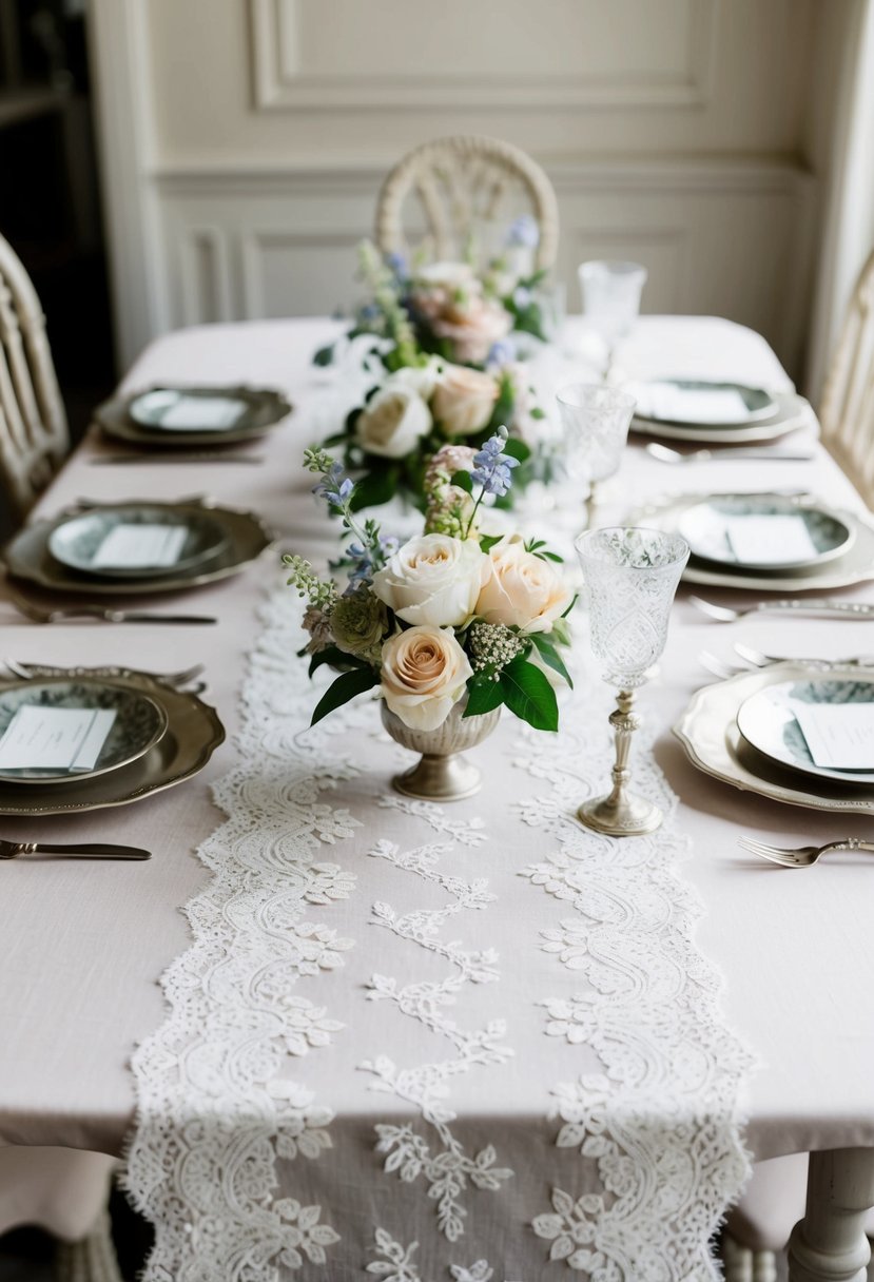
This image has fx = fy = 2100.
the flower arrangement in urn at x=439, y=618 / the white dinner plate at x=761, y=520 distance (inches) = 27.6
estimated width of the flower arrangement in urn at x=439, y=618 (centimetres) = 22.6
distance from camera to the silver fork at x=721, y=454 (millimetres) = 2568
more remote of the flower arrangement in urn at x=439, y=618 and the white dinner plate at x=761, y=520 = white dinner plate
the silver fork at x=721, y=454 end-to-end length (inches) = 8.0
